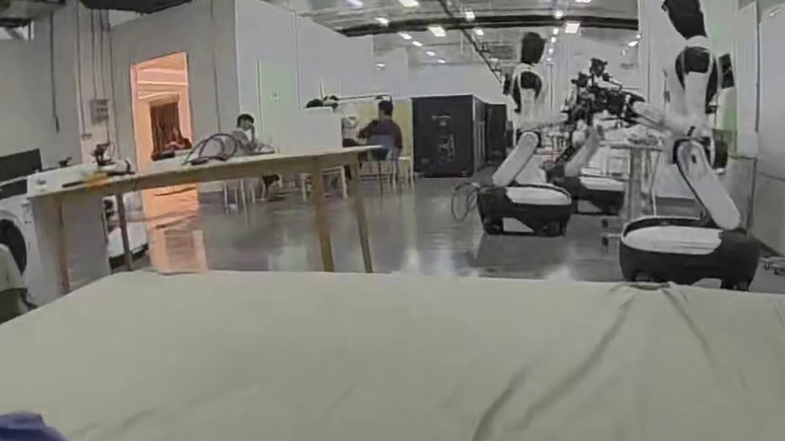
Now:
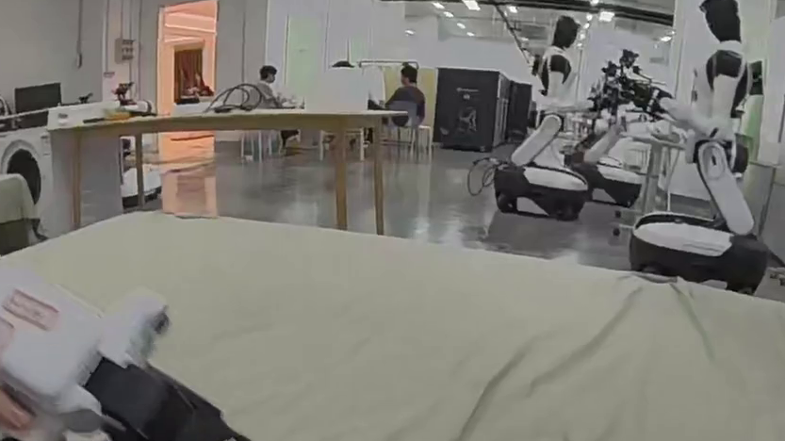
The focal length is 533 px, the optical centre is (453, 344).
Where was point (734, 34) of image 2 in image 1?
[699, 29]
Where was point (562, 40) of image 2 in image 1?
[530, 56]
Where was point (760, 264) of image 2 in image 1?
[752, 256]
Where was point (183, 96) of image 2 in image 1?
[161, 151]
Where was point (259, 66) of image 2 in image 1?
[235, 114]
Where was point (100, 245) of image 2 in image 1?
[84, 308]
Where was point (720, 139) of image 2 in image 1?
[698, 137]
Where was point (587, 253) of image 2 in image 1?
[578, 266]
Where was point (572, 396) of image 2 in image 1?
[571, 421]
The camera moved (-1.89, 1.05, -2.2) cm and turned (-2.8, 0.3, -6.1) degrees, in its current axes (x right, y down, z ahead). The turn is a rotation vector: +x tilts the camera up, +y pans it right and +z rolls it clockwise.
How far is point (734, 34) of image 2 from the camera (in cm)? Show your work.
Same point in image 1: (699, 29)
Lens distortion: too large to triangulate
Depth by eye ~ 208.8 cm
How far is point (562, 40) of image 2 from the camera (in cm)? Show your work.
Same point in image 1: (530, 56)
Lens distortion: too large to triangulate
Depth by eye ~ 352.5 cm
